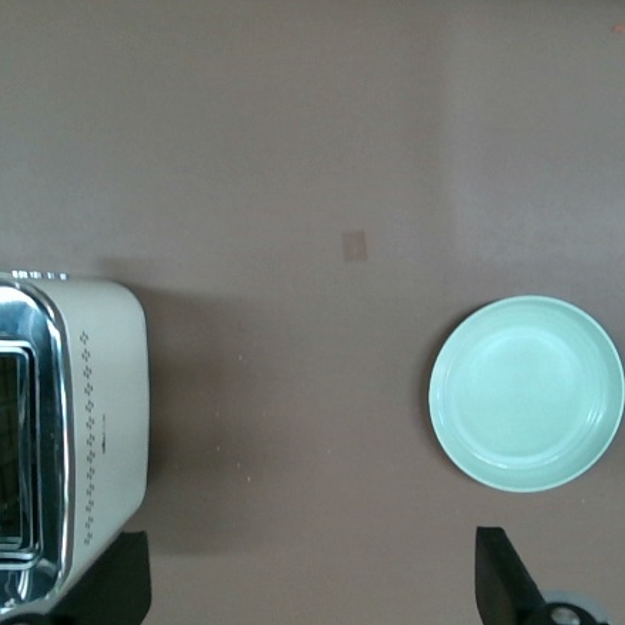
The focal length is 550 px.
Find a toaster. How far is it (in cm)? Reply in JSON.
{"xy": [22, 385], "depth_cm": 38.3}
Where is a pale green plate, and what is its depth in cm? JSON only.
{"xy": [527, 376], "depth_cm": 56.8}
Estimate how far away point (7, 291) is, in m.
0.378
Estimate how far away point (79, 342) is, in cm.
40.8
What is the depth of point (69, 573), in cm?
40.8
